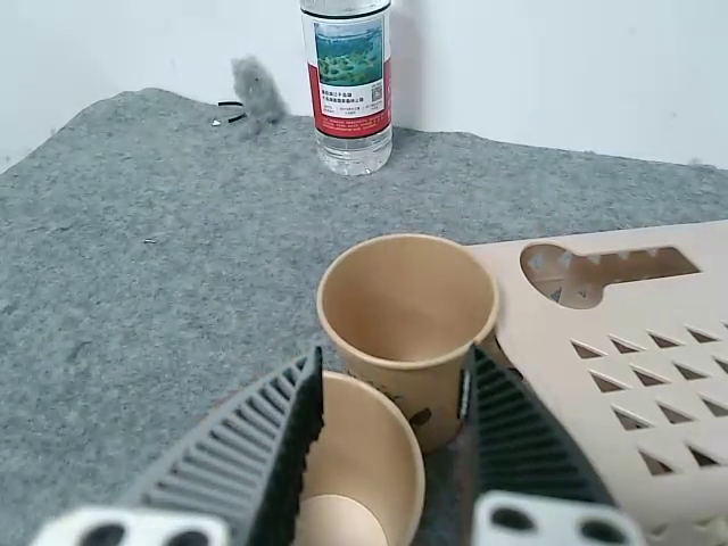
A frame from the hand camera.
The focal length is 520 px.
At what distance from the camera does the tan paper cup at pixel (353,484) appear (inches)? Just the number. 7.7
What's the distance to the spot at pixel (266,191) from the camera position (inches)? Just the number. 14.9
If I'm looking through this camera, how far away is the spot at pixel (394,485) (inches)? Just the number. 6.9
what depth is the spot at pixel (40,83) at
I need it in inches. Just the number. 20.9
